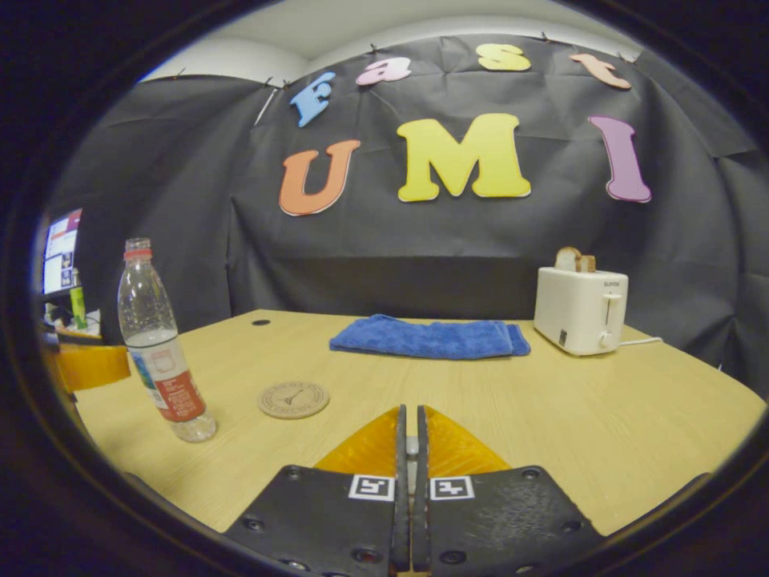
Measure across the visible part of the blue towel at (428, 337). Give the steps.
Actual size ≈ 37.6 cm
Endpoints: (340, 332), (527, 343)
Size in the image = √((527 − 340)² + (343 − 332)²) = 187 px
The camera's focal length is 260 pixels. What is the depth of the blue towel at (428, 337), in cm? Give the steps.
Distance = focal length × actual size ÷ size in the image = 260 × 37.6 ÷ 187 = 52.3 cm
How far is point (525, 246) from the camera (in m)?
0.596
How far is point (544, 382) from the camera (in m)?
0.325
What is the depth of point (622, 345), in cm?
40.9
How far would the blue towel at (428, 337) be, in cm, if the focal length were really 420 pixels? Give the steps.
Distance = focal length × actual size ÷ size in the image = 420 × 37.6 ÷ 187 = 84.4 cm
